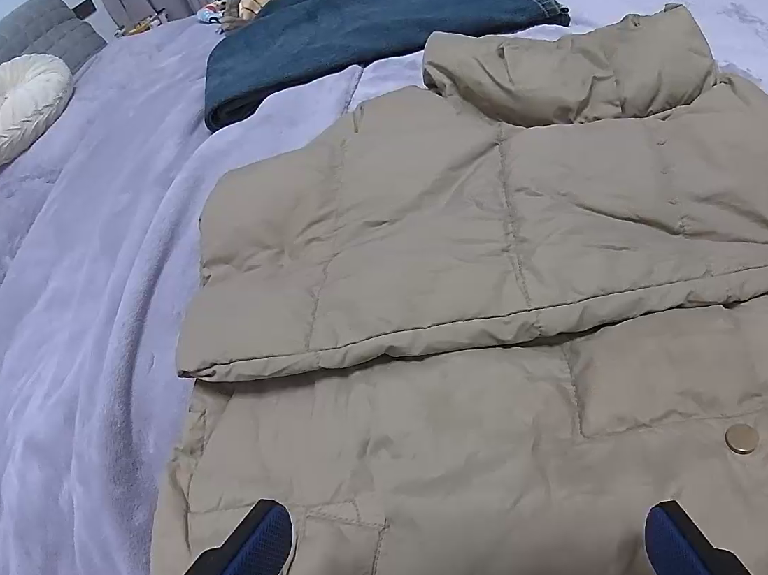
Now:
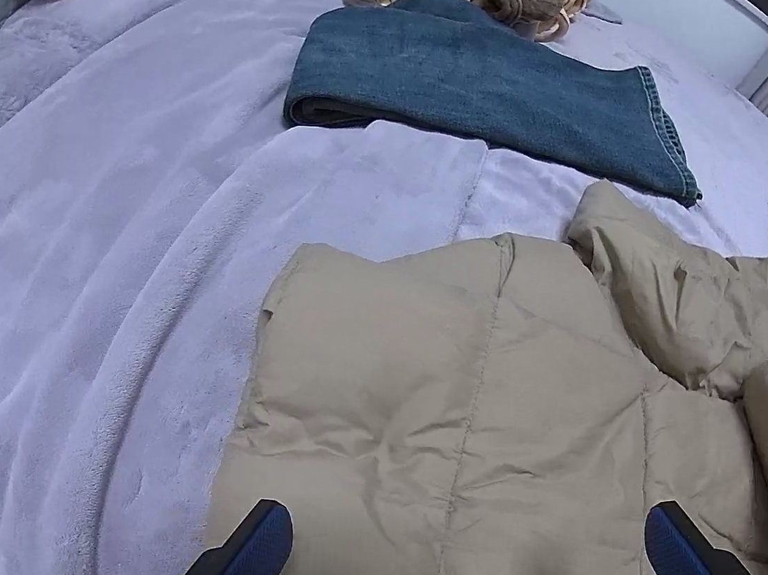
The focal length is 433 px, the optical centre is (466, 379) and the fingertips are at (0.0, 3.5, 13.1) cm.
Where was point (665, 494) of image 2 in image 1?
[529, 195]
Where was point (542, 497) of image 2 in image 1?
[399, 228]
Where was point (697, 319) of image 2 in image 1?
[534, 74]
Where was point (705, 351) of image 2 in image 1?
[556, 93]
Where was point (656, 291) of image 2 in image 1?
[485, 73]
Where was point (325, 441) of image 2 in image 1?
[248, 267]
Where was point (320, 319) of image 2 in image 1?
[230, 203]
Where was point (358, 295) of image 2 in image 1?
[251, 180]
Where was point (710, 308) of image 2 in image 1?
[550, 62]
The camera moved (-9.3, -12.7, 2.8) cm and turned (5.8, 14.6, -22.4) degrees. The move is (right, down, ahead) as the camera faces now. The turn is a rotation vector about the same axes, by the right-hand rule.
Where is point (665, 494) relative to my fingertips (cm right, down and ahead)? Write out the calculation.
Match in image 1: (529, 195)
Lens distortion: too large to triangulate
Depth by eye ≈ 20.3 cm
Right of the camera ≈ 10.3 cm
Down from the camera ≈ 6.0 cm
From the fingertips = (right, down, depth) − fingertips = (10.3, 6.0, 20.3) − (0.0, 3.5, 13.1) = (10.3, 2.5, 7.2) cm
Between the fingers? no
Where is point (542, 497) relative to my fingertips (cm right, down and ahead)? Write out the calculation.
Match in image 1: (399, 228)
Lens distortion: small
With the camera's turn undone = (399, 228) rotated by (-5.8, -14.6, 22.4) degrees = (344, 232)
Parallax in y = 232 − 497 = -265 px
Pixels from centre = 232 − 379 = -147 px
Depth = (focal length × move down − pixels from centre × move ahead) / parallax = (433 × (-12.7) − (-147) × 2.8) / (-265) = (-5499.1 − (-411.6)) / (-265) = -5087.5 / (-265) = 19.2 cm
Right of the camera ≈ 3.5 cm
Down from the camera ≈ 5.4 cm
From the fingertips = (right, down, depth) − fingertips = (3.5, 5.4, 19.2) − (0.0, 3.5, 13.1) = (3.5, 1.9, 6.1) cm
Between the fingers? no
